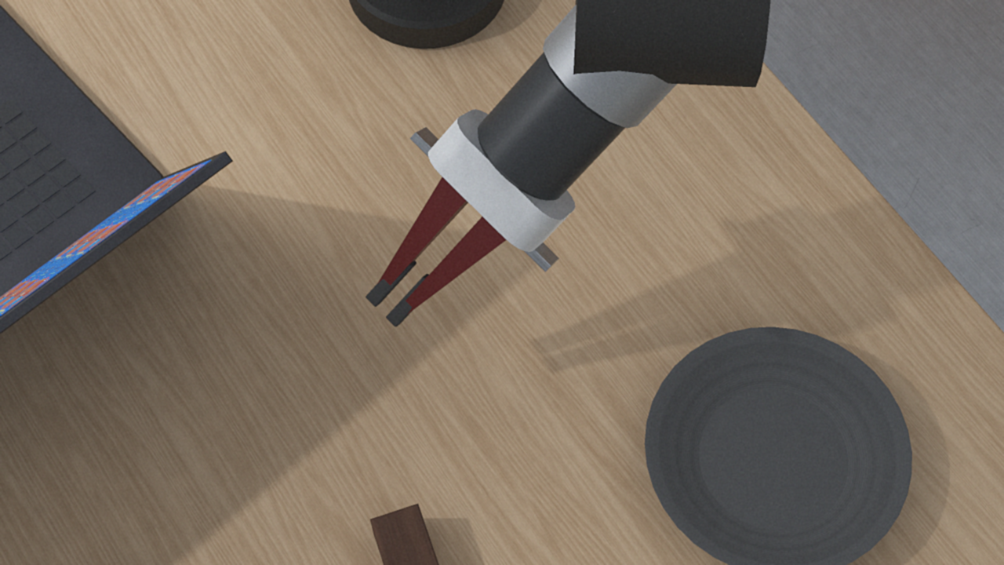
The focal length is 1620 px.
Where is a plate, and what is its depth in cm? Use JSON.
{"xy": [778, 450], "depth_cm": 113.7}
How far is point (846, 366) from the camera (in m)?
1.148
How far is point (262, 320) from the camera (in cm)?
118.7
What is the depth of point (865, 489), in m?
1.118
